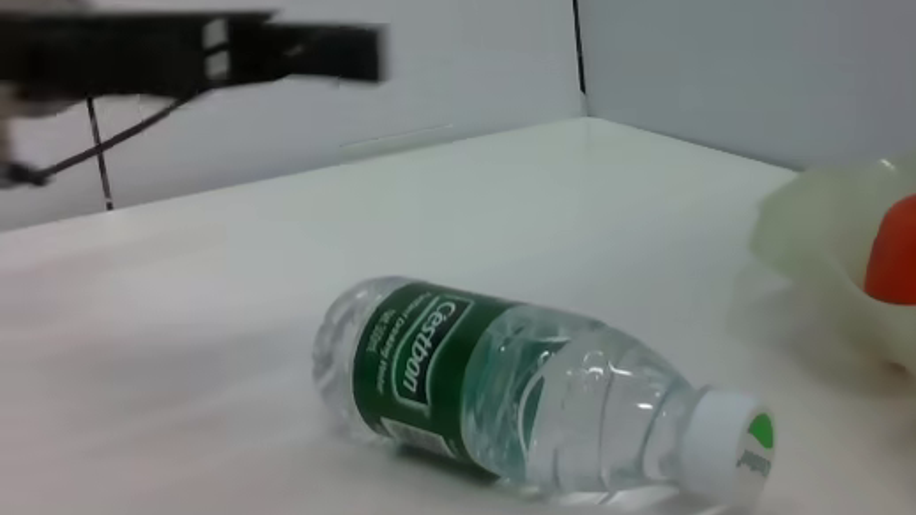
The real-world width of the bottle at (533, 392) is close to 6 cm.
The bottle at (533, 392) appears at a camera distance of 35 cm.
